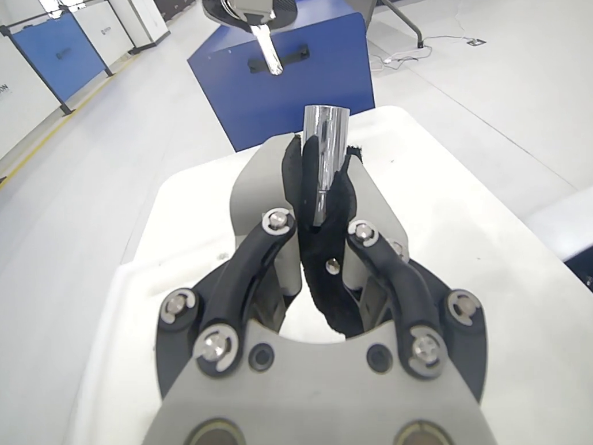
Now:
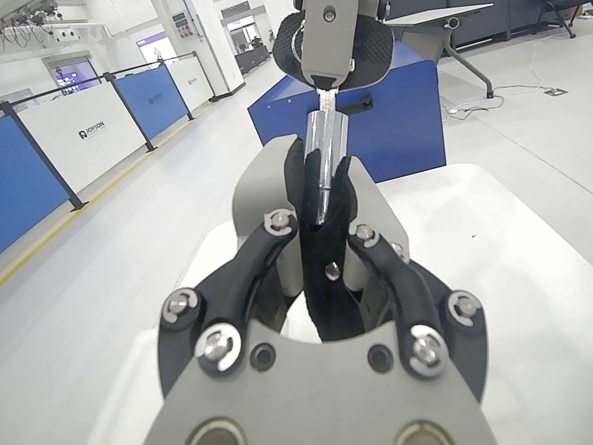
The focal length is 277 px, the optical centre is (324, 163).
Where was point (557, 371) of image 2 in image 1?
[442, 243]
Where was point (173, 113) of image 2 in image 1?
[88, 69]
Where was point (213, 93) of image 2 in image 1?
[133, 44]
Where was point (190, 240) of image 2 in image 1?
[133, 203]
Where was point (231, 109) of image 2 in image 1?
[156, 62]
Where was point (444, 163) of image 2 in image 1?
[372, 106]
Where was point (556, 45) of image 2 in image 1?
out of view
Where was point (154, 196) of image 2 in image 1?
[82, 164]
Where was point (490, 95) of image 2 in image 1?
[420, 45]
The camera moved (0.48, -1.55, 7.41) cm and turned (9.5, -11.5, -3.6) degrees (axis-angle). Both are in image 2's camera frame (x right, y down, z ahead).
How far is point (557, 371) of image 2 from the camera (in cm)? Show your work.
In image 1: (442, 243)
Lens distortion: too large to triangulate
Depth by eye ≈ 23.2 cm
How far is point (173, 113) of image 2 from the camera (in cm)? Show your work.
In image 1: (88, 69)
Lens distortion: too large to triangulate
Depth by eye ≈ 467.6 cm
